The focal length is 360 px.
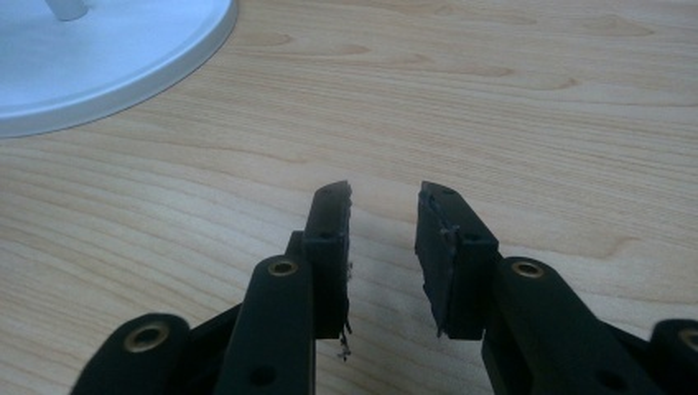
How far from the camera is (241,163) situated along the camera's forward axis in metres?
0.166

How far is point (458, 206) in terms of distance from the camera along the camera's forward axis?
85 mm

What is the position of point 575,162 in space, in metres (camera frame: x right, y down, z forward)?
(0.102, -0.016, 0.159)

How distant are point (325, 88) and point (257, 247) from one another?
0.328ft

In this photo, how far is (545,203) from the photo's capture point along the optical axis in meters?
0.147

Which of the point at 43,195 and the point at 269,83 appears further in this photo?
the point at 269,83

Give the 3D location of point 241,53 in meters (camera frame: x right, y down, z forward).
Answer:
(-0.066, -0.088, 0.219)

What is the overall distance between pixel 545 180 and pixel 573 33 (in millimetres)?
125

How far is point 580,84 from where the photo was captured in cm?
19.0

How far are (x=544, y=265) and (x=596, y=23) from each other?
228 millimetres

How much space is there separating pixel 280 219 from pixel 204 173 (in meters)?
0.046

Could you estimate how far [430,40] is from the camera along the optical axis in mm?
219

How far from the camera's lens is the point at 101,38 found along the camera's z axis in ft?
0.709

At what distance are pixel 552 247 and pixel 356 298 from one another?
7.7 cm

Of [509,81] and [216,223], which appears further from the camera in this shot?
[509,81]

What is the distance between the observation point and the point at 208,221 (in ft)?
0.485

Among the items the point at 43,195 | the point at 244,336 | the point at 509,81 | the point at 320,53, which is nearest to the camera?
the point at 244,336

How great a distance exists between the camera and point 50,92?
0.186m

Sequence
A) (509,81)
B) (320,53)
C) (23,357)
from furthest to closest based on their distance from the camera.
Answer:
(320,53) > (509,81) > (23,357)

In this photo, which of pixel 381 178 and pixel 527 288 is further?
pixel 381 178

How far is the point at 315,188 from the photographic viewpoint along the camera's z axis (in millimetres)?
156

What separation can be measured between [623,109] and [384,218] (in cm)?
13.7

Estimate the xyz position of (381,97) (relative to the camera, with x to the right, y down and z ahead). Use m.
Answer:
(0.017, -0.052, 0.189)
